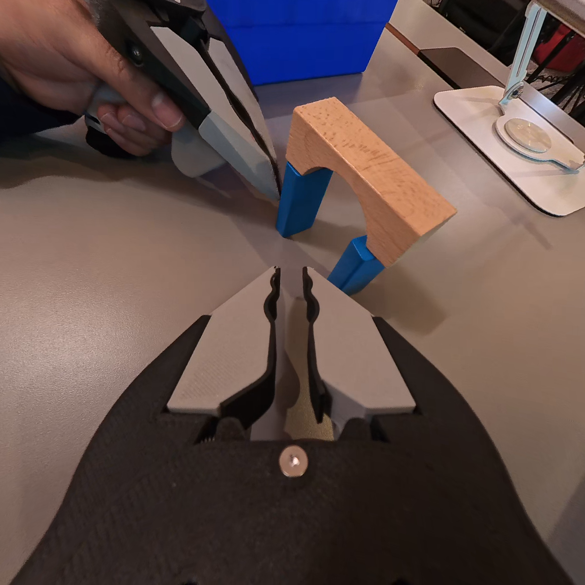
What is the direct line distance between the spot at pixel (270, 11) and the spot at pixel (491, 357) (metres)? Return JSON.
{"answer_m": 0.351}

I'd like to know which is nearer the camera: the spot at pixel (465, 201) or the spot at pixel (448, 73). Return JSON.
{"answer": "spot at pixel (465, 201)"}

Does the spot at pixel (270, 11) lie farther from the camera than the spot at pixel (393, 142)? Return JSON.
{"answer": false}

